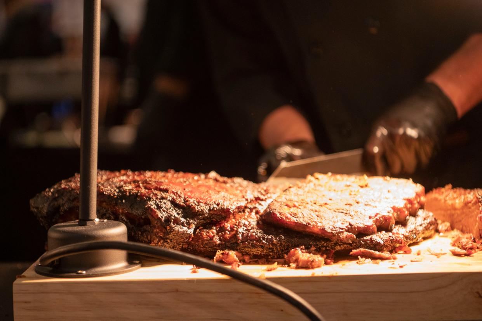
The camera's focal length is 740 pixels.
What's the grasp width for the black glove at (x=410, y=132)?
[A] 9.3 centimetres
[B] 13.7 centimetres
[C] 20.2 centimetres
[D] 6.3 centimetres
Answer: A
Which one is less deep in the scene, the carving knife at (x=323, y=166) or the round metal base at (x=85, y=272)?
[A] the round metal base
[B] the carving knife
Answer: A
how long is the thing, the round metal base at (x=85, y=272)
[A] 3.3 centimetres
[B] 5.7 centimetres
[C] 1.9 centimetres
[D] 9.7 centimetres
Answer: D
